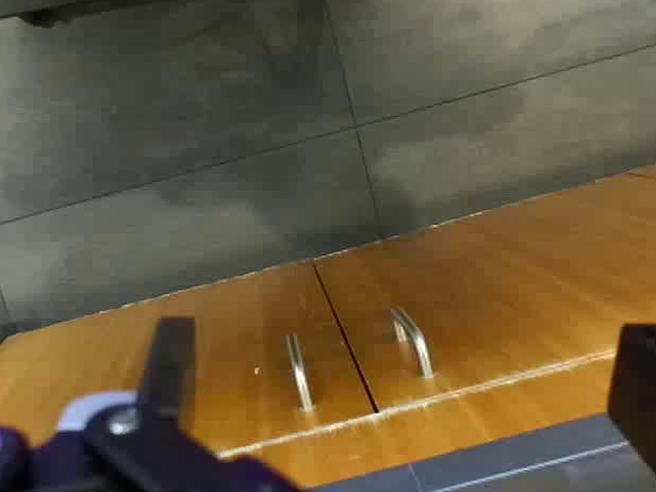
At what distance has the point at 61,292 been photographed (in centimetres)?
120.4

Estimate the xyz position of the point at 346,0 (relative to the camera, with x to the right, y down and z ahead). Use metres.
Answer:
(0.025, -0.366, 1.181)

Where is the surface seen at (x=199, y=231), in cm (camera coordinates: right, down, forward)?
(-20.2, -2.2, 120.9)

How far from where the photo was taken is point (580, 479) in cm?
38.9

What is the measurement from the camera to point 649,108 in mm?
1254

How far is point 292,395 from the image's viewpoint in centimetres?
62.3

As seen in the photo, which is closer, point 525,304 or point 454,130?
point 525,304

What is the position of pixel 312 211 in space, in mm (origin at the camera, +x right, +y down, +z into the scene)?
(-26, -54, 1222)

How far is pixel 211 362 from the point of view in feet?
2.527

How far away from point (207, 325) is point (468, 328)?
0.354 meters

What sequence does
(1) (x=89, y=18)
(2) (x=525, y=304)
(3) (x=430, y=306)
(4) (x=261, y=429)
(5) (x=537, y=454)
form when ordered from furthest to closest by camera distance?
1. (1) (x=89, y=18)
2. (3) (x=430, y=306)
3. (2) (x=525, y=304)
4. (4) (x=261, y=429)
5. (5) (x=537, y=454)

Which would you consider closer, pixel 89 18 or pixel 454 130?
pixel 89 18

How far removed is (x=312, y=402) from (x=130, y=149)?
27.65 inches

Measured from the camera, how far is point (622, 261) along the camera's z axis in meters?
0.758

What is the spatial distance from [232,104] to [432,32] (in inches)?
12.61

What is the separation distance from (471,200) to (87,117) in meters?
0.606

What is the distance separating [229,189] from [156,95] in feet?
0.589

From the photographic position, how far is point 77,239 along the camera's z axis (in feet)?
3.916

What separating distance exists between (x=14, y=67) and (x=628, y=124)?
0.943m

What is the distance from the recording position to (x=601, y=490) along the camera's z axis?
39.1 cm

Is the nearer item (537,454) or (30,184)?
(537,454)

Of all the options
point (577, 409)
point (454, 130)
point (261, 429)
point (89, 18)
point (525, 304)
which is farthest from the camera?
point (454, 130)

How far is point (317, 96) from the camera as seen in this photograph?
3.927 ft
